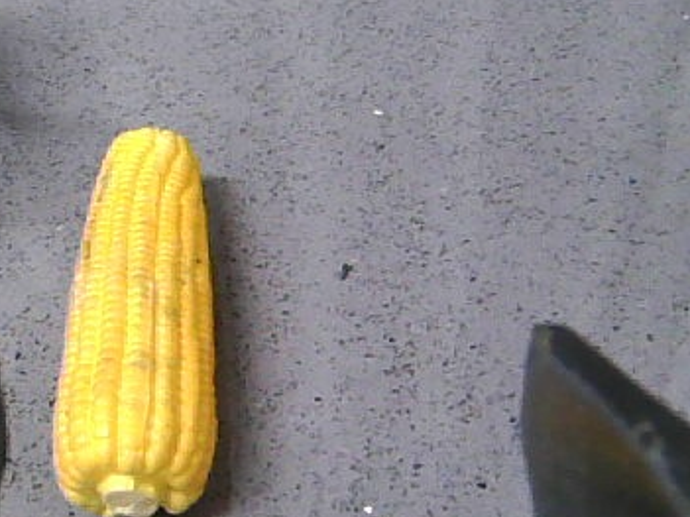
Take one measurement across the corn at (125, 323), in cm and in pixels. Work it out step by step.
Actual size ≈ 4.8 cm
Endpoints: (67, 323), (211, 323)
Apparent size = 211 - 67 = 144 px
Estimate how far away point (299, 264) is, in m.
0.381
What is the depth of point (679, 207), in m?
0.386
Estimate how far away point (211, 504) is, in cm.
31.0
